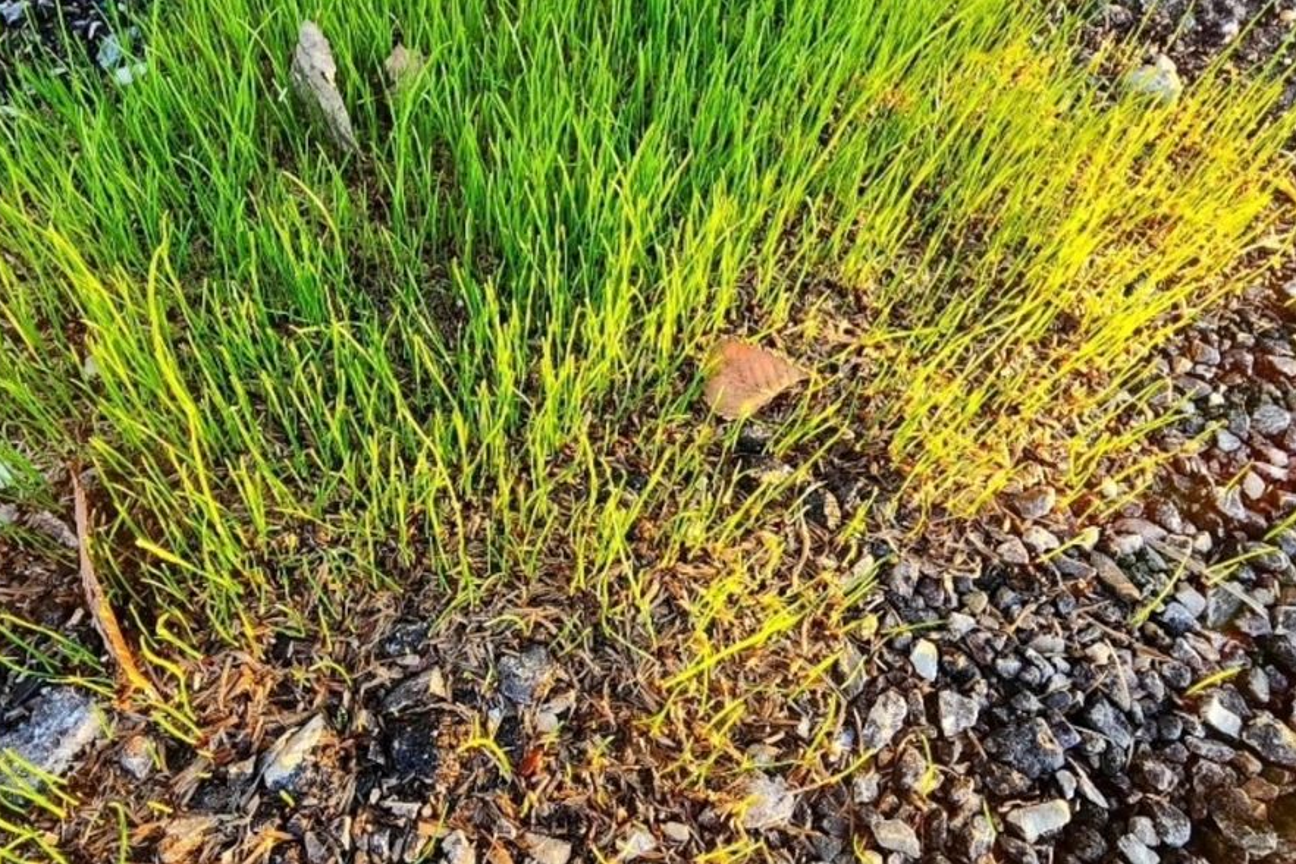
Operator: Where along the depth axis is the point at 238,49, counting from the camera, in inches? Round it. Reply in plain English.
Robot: Roughly 27in.
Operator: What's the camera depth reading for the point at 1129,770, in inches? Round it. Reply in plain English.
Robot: 21in from the camera.
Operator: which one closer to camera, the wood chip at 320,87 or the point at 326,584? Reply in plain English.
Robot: The point at 326,584, it seems.
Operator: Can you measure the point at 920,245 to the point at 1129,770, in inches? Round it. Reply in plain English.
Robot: It comes to 10in.
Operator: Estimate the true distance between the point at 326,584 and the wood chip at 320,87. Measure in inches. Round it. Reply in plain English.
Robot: Just about 9in.
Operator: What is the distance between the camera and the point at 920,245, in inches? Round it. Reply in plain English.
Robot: Somewhere near 27in.
